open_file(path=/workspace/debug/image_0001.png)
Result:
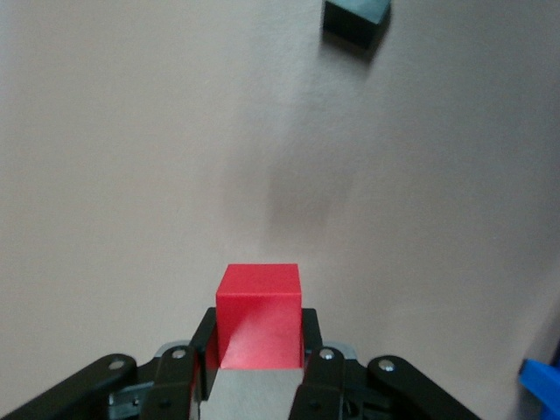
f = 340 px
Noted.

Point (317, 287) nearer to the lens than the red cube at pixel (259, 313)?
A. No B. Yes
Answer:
A.
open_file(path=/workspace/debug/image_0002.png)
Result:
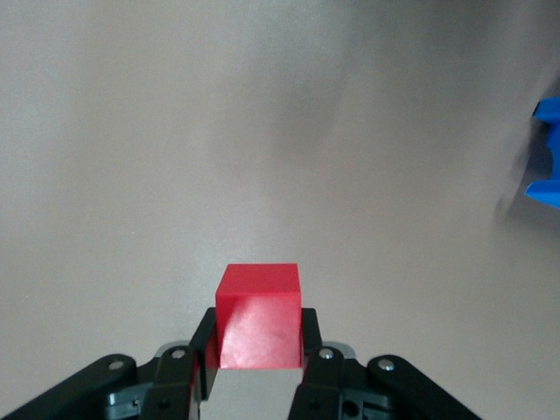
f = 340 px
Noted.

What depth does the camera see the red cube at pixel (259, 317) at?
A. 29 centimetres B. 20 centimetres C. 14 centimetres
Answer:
C.
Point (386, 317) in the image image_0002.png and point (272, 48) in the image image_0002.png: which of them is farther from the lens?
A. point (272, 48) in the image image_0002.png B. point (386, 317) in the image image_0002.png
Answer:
B.
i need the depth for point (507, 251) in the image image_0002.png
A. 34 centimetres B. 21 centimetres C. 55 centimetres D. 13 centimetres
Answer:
A.
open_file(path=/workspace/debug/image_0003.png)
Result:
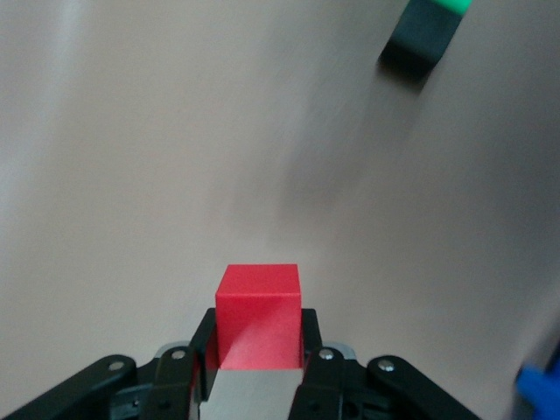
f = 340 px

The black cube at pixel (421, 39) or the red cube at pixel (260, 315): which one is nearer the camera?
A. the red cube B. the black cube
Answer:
A.
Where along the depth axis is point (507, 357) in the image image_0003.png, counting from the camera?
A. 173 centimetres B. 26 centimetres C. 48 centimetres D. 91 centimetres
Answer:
B.
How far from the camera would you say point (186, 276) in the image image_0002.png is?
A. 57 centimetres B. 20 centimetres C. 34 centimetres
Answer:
C.
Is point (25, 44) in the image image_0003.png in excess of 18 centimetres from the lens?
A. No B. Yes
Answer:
B.
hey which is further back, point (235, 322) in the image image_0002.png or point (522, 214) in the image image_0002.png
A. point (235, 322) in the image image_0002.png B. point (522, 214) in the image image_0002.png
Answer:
B.
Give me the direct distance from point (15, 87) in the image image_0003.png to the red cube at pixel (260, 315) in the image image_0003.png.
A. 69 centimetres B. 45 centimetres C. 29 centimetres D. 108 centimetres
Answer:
C.
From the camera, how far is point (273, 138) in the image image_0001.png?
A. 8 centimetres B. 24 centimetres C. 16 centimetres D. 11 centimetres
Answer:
B.
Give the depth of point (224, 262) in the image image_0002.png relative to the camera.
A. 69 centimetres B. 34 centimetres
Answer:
B.
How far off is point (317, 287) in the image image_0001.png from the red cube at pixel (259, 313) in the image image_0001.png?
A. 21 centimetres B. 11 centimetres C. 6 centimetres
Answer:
B.
